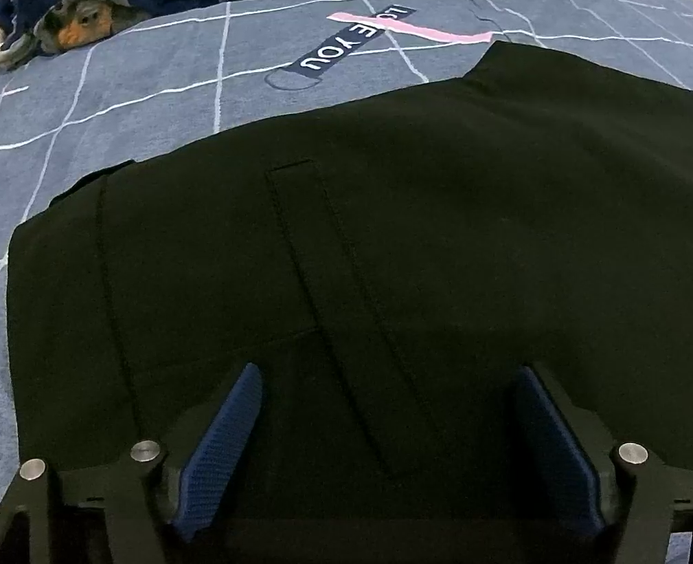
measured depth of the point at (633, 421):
10.4cm
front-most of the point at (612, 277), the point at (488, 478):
The point at (488, 478)
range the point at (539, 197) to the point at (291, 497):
13.1cm
